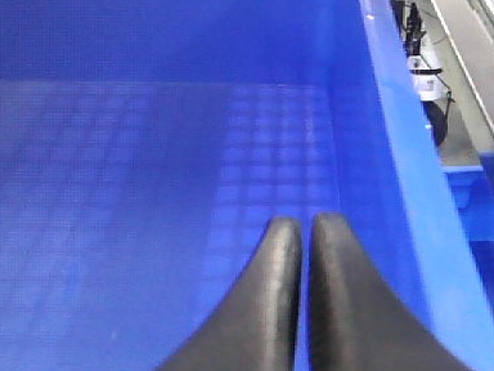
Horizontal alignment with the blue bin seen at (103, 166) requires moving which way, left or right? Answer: Left
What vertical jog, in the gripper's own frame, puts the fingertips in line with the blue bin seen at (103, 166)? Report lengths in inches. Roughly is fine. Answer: Down by 6 in
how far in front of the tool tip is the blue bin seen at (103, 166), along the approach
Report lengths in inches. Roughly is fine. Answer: Roughly 12 in
